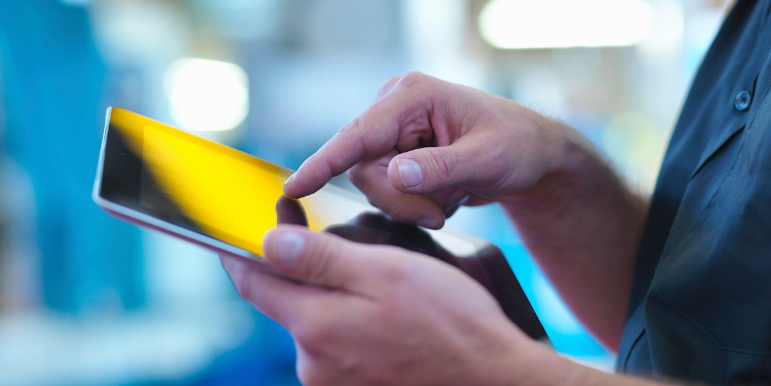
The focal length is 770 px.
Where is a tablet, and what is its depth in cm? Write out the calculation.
Pixel: (257, 203)
Edge pixels: (99, 157), (528, 302)
Apparent span = √((528 - 99)² + (302 - 157)²) = 453 px
Physical span ≈ 23.5 cm
Depth = focal length · physical span / apparent span = 770 · 23.5 / 453 = 39.9 cm
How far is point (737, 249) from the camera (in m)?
0.363
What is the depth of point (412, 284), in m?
0.316
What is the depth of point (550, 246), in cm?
55.2
